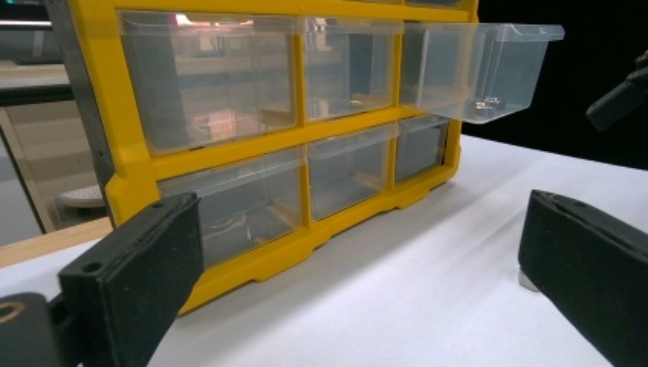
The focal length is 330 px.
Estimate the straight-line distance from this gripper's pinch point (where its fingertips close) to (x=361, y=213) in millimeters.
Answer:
239

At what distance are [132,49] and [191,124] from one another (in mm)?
53

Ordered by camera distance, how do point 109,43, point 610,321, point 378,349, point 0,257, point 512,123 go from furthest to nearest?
point 512,123 > point 0,257 > point 378,349 > point 109,43 > point 610,321

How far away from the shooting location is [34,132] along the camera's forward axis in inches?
40.29

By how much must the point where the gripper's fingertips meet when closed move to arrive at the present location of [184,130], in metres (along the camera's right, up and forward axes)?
(-0.099, 0.041, 0.098)

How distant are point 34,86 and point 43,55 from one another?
0.625 meters

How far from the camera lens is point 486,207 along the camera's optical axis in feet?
1.292

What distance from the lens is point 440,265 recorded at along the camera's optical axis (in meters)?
0.296

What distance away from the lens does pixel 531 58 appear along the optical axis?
11.53 inches

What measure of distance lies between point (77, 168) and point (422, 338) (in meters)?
1.290

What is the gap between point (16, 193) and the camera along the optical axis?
110.3cm

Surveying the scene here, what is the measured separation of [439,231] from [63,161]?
1.246 meters

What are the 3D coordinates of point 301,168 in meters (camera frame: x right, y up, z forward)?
(-0.019, 0.013, 0.286)

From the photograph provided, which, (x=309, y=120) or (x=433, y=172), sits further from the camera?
(x=433, y=172)

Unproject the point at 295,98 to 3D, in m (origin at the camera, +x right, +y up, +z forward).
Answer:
(-0.023, 0.067, 0.263)

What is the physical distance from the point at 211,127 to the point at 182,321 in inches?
5.61

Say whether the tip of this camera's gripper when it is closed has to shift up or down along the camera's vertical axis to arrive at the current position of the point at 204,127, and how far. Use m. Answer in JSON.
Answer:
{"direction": "up", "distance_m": 0.045}

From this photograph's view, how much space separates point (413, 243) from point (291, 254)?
0.123 meters

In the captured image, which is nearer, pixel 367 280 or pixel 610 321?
pixel 610 321

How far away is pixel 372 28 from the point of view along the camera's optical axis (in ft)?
0.941

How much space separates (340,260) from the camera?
305mm

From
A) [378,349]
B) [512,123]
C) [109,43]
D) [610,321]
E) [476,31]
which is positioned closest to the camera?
[610,321]

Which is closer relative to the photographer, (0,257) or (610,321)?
(610,321)

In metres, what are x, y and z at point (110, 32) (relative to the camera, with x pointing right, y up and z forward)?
(-0.108, 0.076, 0.166)

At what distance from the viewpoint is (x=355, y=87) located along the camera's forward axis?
306 mm

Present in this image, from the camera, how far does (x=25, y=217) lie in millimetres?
1144

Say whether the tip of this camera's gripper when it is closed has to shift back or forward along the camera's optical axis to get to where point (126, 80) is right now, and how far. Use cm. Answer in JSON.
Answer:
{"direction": "forward", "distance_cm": 6.2}
